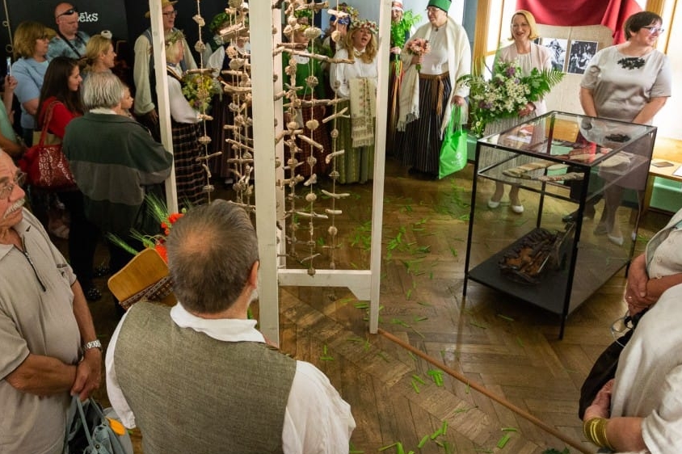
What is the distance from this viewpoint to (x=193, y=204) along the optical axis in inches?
178

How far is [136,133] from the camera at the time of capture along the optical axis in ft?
9.79

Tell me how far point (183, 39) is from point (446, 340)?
2.93m

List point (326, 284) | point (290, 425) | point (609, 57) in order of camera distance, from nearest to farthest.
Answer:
point (290, 425)
point (326, 284)
point (609, 57)

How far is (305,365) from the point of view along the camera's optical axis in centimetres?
128

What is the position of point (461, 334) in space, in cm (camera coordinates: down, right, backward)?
(64, 72, -357)

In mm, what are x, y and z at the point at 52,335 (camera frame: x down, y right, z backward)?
(337, -900, -1791)

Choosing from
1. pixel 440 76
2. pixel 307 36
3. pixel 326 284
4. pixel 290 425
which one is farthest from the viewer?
pixel 440 76

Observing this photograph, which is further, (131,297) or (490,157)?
(490,157)

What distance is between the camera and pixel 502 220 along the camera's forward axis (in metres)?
4.10

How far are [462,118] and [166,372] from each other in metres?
5.05

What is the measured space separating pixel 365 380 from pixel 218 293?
6.75ft

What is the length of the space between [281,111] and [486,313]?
184cm

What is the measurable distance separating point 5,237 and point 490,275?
2.96m

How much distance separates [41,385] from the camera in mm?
1700

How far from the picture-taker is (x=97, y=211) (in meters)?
3.22

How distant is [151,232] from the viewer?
132 inches

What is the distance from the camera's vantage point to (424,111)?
584cm

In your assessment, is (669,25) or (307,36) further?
(669,25)

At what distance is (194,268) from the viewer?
1.24 m

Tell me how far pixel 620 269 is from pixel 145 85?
149 inches

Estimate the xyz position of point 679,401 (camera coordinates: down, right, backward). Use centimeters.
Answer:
(37, 72, -130)

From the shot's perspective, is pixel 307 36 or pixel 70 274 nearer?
pixel 70 274
